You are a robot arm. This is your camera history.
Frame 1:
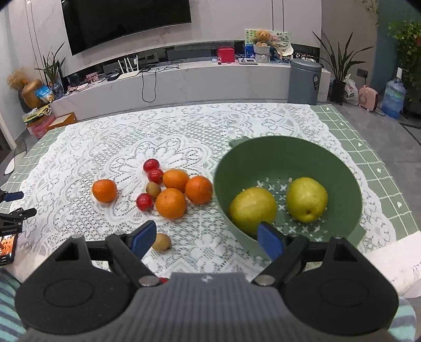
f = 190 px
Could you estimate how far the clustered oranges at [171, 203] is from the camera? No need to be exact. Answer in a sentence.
The distance from the camera to the clustered oranges at [171, 203] is 28 cm.

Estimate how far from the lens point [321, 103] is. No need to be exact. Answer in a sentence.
The distance between the lens and point [321, 103] is 151 cm.

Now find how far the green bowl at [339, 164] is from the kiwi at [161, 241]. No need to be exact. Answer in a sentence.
The segment joining the kiwi at [161, 241] and the green bowl at [339, 164] has a length of 28 cm.

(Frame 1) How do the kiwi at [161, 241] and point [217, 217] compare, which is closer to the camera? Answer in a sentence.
Of the kiwi at [161, 241] and point [217, 217], the shallower in depth is the kiwi at [161, 241].

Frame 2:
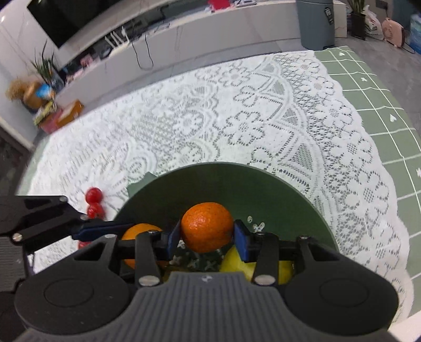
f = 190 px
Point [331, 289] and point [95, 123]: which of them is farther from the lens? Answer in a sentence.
For point [331, 289] versus point [95, 123], the deeper object is point [95, 123].

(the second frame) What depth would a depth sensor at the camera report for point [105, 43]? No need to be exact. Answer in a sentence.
The scene depth at point [105, 43] is 132 cm.

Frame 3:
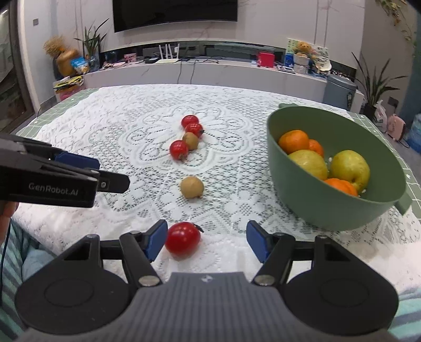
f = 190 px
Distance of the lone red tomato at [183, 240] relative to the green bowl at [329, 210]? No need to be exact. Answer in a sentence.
The segment joining the green bowl at [329, 210] and the lone red tomato at [183, 240] has a length of 14 cm.

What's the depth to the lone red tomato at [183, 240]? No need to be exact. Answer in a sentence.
The z-distance from the camera to the lone red tomato at [183, 240] is 17 cm.

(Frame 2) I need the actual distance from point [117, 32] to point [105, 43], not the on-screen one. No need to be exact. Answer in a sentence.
distance from point [117, 32] to point [105, 43] is roughly 20 cm

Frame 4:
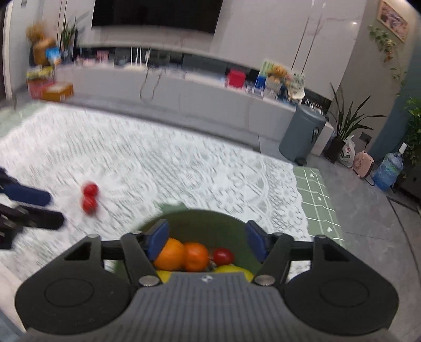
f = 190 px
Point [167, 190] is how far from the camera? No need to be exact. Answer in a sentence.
From the viewpoint of this photo, point [167, 190] is 38 cm away.

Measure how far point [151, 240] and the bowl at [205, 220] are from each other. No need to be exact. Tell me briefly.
Straight-line distance, point [151, 240] to the bowl at [205, 220]: 16 cm.

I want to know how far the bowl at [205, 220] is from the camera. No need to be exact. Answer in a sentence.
Seen from the camera, the bowl at [205, 220] lies at a depth of 26 cm.

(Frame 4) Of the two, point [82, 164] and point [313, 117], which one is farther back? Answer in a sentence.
Measured from the camera, the farther of point [82, 164] and point [313, 117] is point [313, 117].

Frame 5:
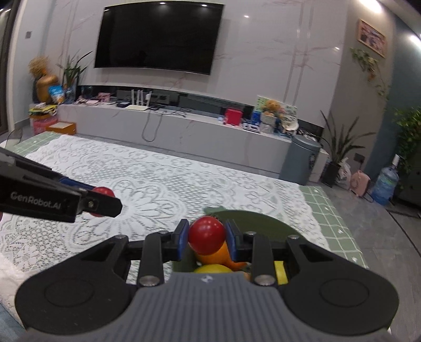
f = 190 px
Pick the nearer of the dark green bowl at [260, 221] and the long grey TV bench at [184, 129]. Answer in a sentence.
Between the long grey TV bench at [184, 129] and the dark green bowl at [260, 221], the nearer to the camera turns out to be the dark green bowl.

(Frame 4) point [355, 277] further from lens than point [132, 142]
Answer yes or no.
No

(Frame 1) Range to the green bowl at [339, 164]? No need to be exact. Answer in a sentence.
The green bowl at [339, 164] is at a depth of 24 cm.

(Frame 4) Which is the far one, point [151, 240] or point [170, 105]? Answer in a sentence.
From the camera's viewpoint, the farther of point [151, 240] and point [170, 105] is point [170, 105].

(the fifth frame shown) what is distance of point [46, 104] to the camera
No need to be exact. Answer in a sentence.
From where the picture was taken, point [46, 104] is about 160 cm away.

